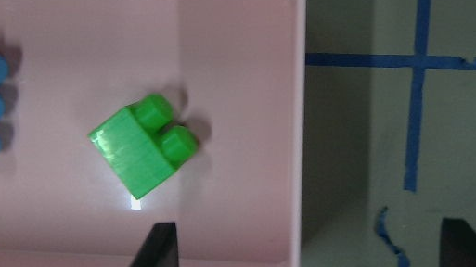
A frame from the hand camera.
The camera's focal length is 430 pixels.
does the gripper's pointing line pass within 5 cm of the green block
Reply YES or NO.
NO
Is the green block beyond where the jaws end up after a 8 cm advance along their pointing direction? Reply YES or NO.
YES
